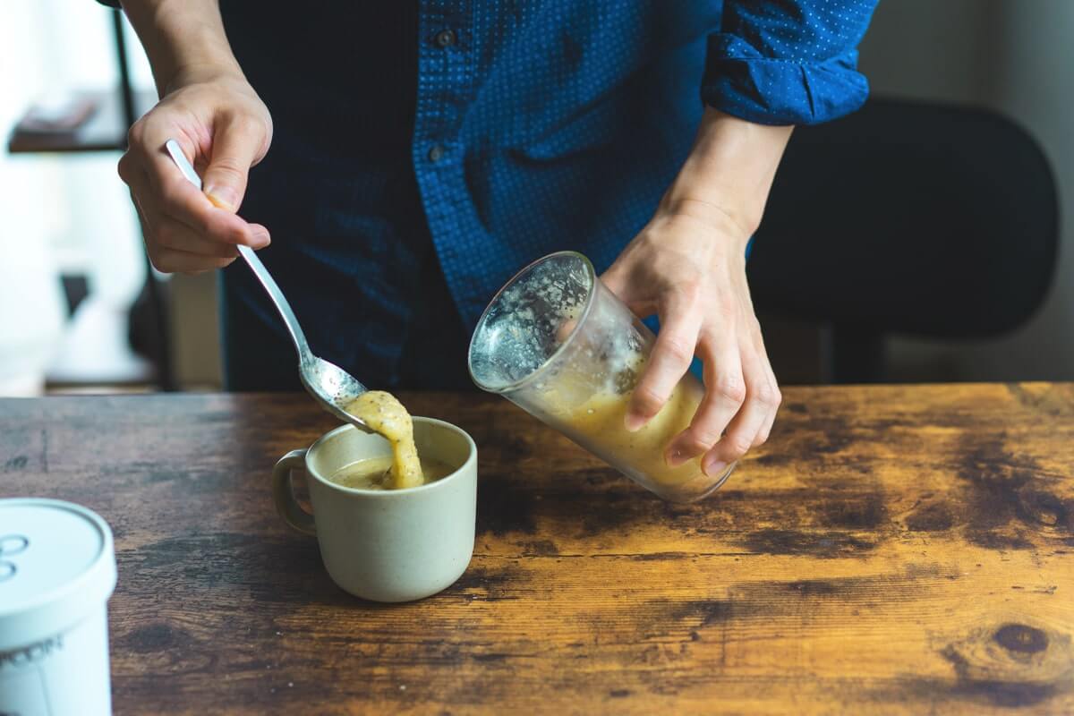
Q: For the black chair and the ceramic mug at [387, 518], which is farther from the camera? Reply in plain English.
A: As for the black chair and the ceramic mug at [387, 518], the farther away is the black chair.
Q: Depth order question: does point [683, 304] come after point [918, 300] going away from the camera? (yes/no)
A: no
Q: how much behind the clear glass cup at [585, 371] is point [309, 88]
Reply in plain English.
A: The depth of point [309, 88] minus the depth of the clear glass cup at [585, 371] comes out to 22.2 cm.
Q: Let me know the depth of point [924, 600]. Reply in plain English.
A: Judging by eye, point [924, 600] is 86.1 cm from the camera.
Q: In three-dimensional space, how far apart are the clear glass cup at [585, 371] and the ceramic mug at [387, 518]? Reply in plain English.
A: A straight line from the clear glass cup at [585, 371] to the ceramic mug at [387, 518] would be 12.5 cm long.
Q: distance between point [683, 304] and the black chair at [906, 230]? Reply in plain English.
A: Going straight from point [683, 304] to the black chair at [906, 230] covers 81.9 cm.
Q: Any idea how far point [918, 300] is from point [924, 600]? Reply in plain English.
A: The actual distance between point [918, 300] and point [924, 600] is close to 85.2 cm.
